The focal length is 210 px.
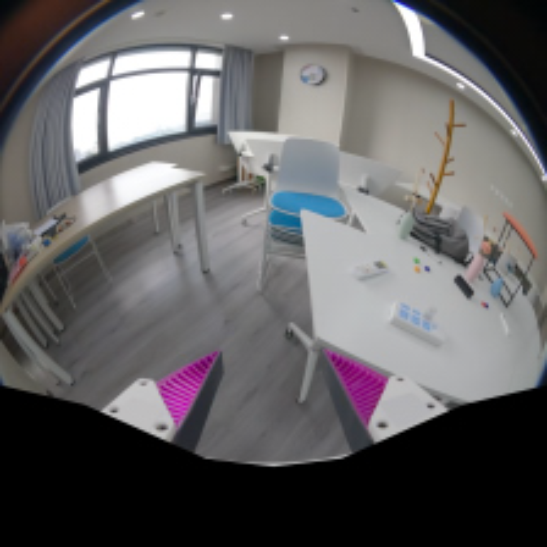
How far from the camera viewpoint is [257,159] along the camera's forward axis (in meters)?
2.08

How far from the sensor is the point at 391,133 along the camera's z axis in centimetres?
212.5

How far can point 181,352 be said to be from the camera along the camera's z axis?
1269 mm

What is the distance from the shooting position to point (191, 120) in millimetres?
2234

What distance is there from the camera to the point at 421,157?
6.784 feet

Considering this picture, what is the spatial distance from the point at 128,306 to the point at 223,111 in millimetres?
2787

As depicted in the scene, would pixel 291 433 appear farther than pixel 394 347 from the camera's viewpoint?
Yes

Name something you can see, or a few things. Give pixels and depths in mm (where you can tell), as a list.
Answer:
- window (147, 103)
- blue-seated chair (306, 196): 1372 mm

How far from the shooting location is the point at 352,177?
5.838ft

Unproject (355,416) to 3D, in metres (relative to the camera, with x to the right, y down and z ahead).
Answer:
(0.038, 0.067, 0.078)

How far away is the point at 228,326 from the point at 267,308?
0.33 meters

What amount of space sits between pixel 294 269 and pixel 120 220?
8.178 ft

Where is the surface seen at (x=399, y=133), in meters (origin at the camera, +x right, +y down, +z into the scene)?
(1.732, -1.926, 2.060)

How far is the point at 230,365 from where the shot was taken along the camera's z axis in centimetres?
125.3

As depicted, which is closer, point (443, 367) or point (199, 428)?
point (199, 428)

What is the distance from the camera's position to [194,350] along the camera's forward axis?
129.7cm

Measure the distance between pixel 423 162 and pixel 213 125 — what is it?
3102 millimetres

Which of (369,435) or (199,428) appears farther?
(199,428)
